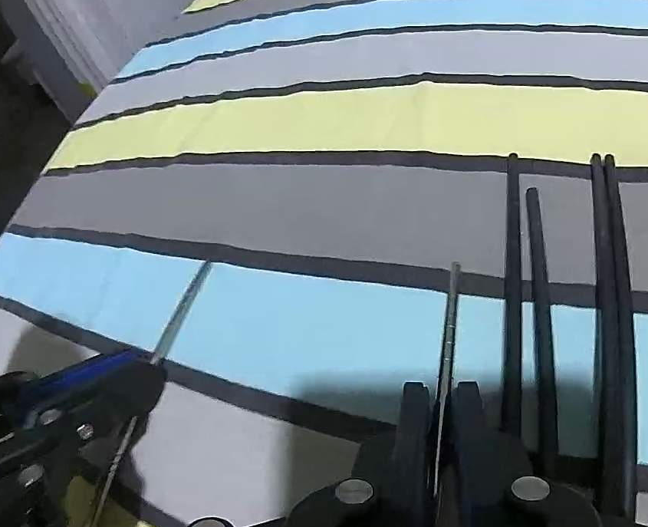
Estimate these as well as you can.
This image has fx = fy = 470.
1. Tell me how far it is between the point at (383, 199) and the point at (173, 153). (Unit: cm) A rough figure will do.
14
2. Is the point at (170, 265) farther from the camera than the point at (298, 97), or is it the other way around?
point at (298, 97)
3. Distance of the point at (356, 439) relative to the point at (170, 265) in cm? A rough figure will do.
12
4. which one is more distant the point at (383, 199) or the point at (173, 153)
point at (173, 153)
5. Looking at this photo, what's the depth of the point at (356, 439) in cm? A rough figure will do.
13
